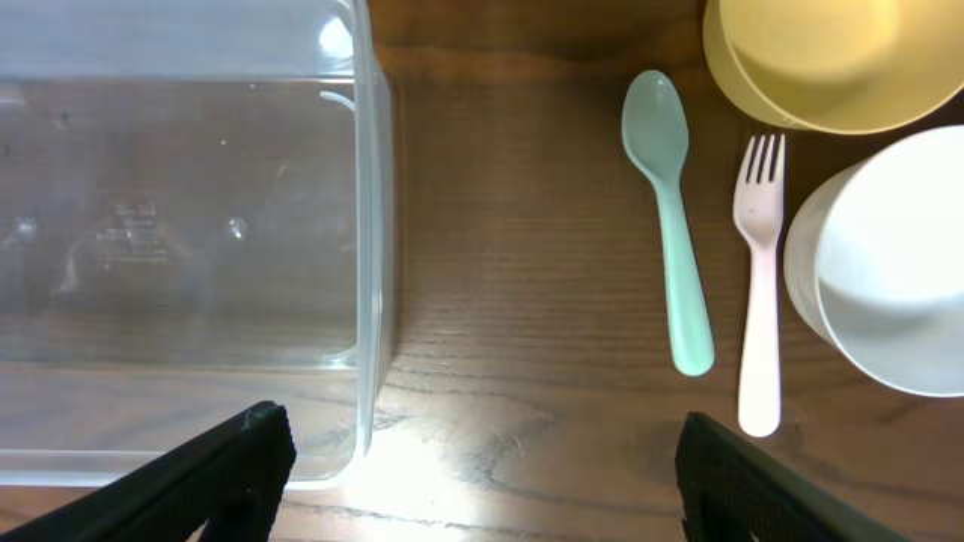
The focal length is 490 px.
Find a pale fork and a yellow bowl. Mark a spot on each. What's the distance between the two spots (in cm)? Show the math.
Pale fork: pixel (761, 286), depth ≈ 25.9 cm
Yellow bowl: pixel (829, 60), depth ≈ 25.0 cm
Gap across the image ≈ 12.1 cm
Depth gap = 25.9 − 25.0 = 0.9 cm
Total distance = √(gap across the image² + depth gap²) = √(12.1² + 0.9²) = 12.1 cm
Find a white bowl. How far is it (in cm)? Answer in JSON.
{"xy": [889, 271], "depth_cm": 25.7}
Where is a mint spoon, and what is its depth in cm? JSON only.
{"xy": [671, 226], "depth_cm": 25.7}
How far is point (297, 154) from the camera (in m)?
0.263
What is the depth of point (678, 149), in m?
0.250
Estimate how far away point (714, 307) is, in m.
0.264
